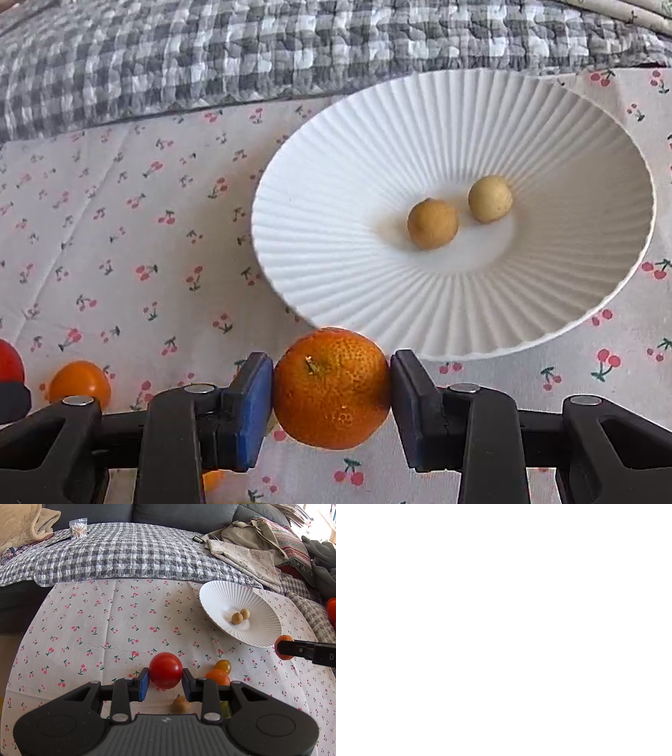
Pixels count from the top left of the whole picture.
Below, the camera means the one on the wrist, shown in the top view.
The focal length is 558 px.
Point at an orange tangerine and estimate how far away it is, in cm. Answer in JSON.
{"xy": [331, 388], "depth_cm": 12.7}
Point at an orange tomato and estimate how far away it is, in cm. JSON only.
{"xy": [80, 381], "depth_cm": 27.1}
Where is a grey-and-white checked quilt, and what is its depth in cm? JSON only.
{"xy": [258, 14], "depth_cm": 45.5}
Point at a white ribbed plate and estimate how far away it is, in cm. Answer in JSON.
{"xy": [333, 237], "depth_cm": 30.6}
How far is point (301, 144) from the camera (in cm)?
33.9
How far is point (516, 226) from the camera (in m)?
0.301
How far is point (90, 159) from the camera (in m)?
0.462
